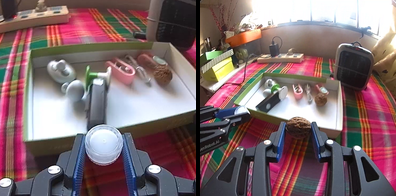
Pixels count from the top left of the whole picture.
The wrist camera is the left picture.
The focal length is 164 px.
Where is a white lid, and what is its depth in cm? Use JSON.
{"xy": [104, 146], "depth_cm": 11.1}
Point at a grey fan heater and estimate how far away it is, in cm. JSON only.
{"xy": [174, 20], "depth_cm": 27.2}
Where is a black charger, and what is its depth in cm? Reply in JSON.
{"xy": [8, 5], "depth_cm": 30.4}
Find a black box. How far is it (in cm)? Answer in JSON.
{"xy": [97, 105], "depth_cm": 16.7}
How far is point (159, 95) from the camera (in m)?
0.226
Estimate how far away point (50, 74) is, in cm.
22.8
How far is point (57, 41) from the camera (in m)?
0.299
